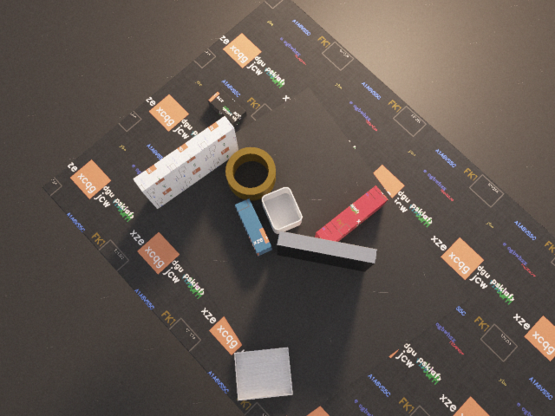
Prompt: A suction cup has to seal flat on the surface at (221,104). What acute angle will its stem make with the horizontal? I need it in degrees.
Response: 89

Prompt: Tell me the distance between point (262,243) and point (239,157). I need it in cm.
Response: 19

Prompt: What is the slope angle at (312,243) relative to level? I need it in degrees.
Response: 0

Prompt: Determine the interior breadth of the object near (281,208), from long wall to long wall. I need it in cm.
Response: 6

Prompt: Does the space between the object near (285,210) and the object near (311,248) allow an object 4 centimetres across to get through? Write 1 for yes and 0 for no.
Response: 0

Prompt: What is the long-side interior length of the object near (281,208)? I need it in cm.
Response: 8

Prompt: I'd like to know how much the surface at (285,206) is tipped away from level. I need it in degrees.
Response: 0

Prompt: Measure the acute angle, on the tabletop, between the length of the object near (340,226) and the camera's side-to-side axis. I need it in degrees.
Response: 38

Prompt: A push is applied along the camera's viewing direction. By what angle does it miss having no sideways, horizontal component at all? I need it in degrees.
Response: 14

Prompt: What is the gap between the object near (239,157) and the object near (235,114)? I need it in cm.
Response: 7

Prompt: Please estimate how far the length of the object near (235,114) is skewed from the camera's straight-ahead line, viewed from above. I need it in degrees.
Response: 46

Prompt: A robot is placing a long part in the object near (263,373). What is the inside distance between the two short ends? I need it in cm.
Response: 10

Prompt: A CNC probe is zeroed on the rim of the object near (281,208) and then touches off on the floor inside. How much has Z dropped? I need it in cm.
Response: 4

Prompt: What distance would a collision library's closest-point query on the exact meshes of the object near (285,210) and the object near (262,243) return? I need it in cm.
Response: 2

